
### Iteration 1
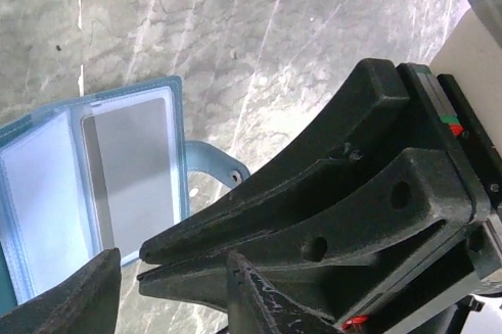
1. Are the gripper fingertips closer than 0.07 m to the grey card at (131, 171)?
no

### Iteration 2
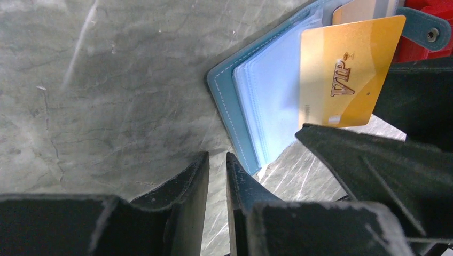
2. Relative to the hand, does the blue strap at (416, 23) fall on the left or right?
The blue strap at (416, 23) is positioned to the gripper's right.
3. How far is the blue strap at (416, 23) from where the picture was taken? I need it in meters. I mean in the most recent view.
Relative to the camera, the blue strap at (416, 23) sits at a depth of 0.158 m.

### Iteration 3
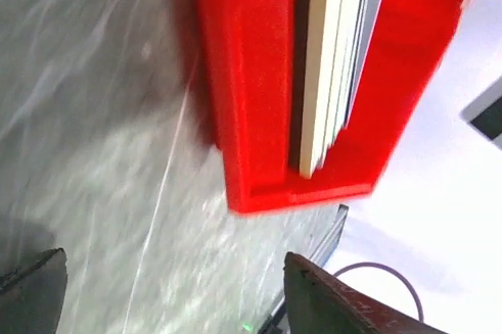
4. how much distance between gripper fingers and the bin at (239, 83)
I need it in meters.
The separation between the fingertips and the bin at (239, 83) measures 0.065 m.
